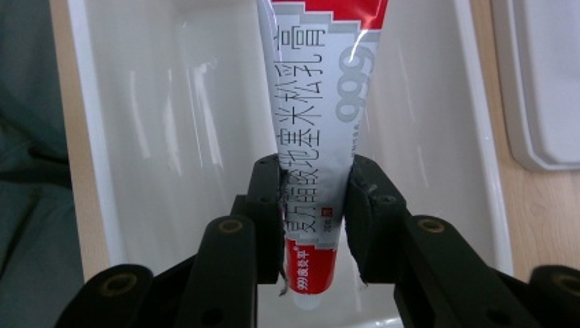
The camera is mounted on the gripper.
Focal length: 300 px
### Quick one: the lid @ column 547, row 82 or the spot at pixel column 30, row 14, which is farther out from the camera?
the spot at pixel column 30, row 14

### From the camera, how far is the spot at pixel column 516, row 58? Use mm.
263 millimeters

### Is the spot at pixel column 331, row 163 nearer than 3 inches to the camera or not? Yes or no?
no

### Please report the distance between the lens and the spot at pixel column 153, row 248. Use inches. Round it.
10 inches

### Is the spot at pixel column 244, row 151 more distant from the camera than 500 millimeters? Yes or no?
no

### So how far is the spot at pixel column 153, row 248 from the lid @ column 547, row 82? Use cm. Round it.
36 centimeters

